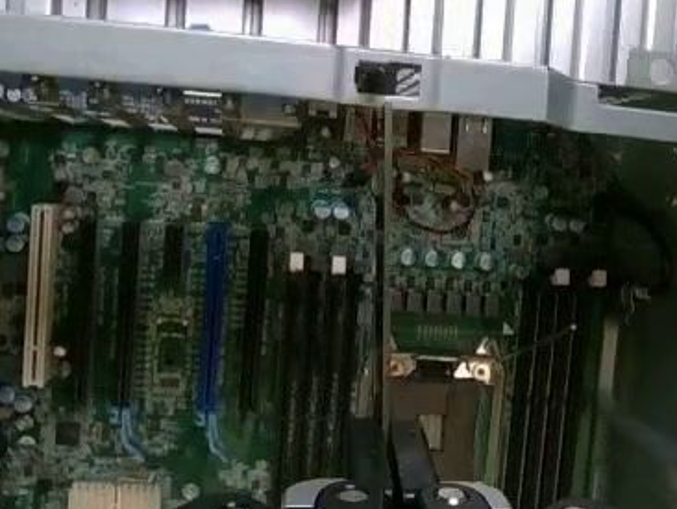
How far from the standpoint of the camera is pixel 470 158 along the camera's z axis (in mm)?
344

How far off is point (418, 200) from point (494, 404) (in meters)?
0.116

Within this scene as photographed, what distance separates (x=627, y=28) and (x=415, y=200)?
0.526 feet

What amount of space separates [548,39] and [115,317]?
0.894ft

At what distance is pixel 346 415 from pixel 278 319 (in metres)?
0.061

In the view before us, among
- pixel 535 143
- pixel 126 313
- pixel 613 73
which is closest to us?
pixel 126 313

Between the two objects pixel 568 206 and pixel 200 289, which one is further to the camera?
pixel 568 206

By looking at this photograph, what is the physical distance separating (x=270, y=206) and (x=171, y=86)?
160 mm

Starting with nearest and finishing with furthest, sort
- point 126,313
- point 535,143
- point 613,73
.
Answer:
point 126,313 → point 535,143 → point 613,73

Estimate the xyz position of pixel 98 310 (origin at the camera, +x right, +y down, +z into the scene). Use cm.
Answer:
(-11.7, 2.7, 35.4)

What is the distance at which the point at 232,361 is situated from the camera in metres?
0.368

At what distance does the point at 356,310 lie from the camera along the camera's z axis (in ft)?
1.210

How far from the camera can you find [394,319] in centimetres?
37.6

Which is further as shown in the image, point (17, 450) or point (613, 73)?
point (613, 73)

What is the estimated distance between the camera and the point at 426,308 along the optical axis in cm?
37.3

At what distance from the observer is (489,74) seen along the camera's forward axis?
0.218 meters

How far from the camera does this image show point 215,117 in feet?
0.875

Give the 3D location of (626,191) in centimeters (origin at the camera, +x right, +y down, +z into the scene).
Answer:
(14.8, -3.3, 37.7)

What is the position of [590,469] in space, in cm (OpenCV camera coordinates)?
(13.8, 11.7, 40.2)

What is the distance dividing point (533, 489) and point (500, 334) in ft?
0.291

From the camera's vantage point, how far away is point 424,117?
0.339m

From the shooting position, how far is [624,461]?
377mm
